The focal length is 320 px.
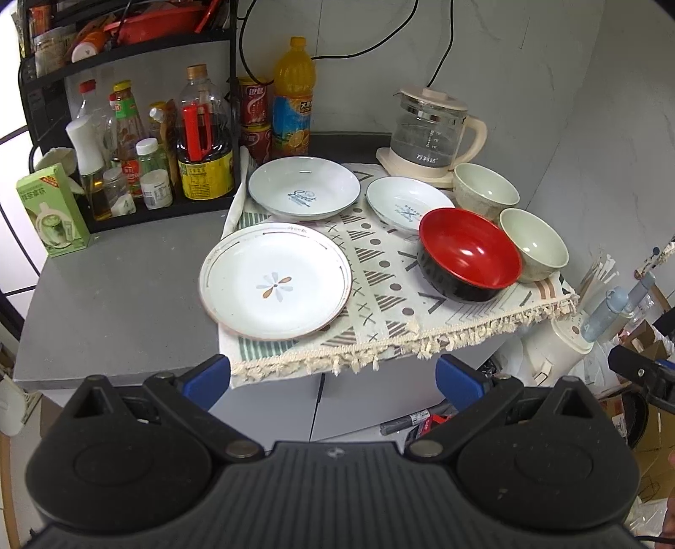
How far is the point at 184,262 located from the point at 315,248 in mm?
203

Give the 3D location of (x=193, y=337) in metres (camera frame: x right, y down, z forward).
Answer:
(-0.178, 0.069, 0.360)

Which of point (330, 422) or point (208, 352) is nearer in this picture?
point (208, 352)

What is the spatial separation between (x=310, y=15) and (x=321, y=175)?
36.1 centimetres

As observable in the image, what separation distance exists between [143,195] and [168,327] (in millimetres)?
272

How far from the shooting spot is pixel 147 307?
14.91 inches

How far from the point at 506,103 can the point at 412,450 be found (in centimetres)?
98.9

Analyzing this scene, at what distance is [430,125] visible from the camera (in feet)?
1.781

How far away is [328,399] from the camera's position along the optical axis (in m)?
0.563

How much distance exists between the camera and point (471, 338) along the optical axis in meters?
0.427

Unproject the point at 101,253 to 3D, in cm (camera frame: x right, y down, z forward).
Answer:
(-40.9, -5.0, 43.1)

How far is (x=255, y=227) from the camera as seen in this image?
45.6cm

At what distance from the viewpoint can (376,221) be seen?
1.773 ft

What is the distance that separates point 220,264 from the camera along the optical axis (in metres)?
0.415

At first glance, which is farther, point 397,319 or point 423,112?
point 423,112

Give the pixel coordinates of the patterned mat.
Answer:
[380, 270]

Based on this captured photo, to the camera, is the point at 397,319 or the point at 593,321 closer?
the point at 397,319

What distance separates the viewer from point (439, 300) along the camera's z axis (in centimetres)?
43.8
